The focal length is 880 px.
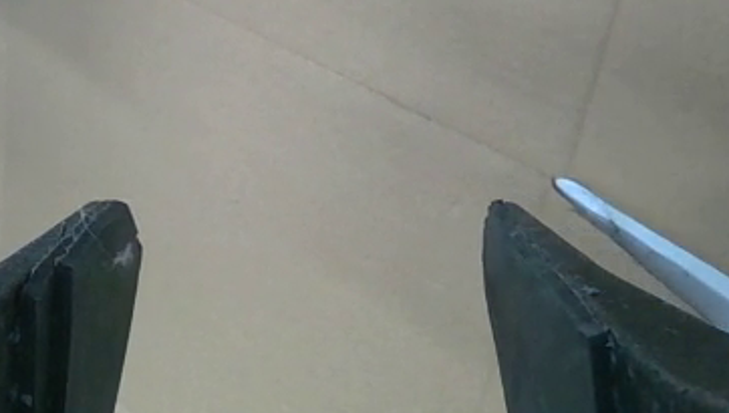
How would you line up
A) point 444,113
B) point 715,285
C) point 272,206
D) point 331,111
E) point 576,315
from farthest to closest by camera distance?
point 272,206 → point 331,111 → point 444,113 → point 715,285 → point 576,315

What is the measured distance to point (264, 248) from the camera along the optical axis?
0.291 m

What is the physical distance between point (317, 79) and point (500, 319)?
13.6cm

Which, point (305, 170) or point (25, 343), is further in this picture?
point (305, 170)

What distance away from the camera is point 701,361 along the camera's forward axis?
0.266 feet

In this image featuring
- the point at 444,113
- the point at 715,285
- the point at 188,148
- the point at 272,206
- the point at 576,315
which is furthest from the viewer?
the point at 188,148

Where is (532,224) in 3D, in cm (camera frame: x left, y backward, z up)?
(-2.4, -12.9, -0.2)

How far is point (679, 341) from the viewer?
0.087 meters

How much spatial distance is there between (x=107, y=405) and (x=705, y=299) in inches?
5.15

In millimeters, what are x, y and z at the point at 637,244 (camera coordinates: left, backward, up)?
(-62, -205, -8)

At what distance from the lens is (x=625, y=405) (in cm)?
7.8

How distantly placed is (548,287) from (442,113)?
130 millimetres

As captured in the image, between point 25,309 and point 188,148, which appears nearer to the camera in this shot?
point 25,309

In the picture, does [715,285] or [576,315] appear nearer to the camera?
[576,315]

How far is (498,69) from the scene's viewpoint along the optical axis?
21.4 cm

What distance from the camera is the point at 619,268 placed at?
0.210 metres

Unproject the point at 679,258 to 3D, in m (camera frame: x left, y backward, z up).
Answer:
(-0.070, -0.199, -0.011)

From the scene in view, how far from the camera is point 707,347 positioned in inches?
3.37

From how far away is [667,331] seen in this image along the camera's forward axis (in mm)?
91

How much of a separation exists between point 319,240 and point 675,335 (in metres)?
0.190

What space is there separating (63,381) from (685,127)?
0.138m

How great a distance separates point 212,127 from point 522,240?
0.189 metres

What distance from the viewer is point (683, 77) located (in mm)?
185
